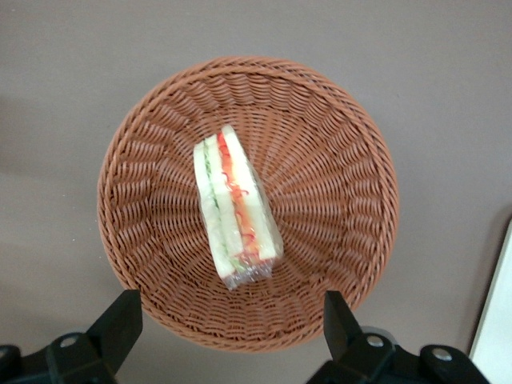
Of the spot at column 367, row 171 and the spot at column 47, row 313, the spot at column 367, row 171 is higher.
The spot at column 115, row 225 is 5 centimeters above the table.
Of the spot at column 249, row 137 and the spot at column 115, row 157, the spot at column 249, row 137 is lower.
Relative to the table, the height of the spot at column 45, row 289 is 0 centimeters.
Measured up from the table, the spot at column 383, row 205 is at 6 centimeters.
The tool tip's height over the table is 19 centimeters.
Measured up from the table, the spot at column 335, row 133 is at 3 centimeters.
